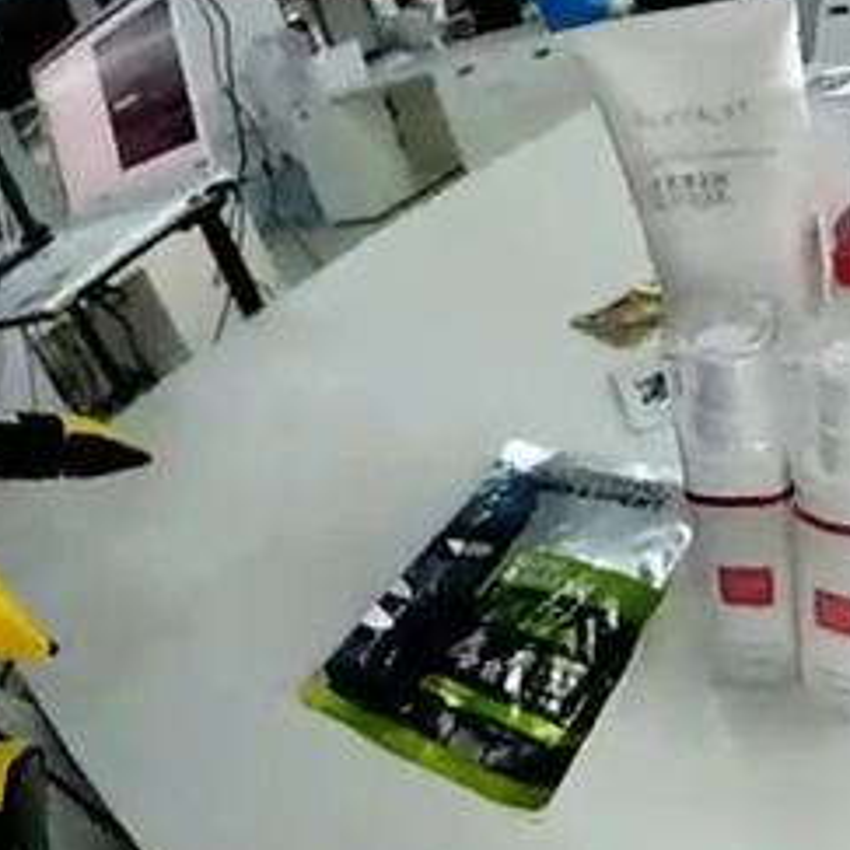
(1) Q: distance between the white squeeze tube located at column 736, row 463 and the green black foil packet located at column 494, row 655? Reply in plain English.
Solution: Approximately 0.131 meters.
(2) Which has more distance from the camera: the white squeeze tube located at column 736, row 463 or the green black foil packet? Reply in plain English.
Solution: The green black foil packet is the farther one.
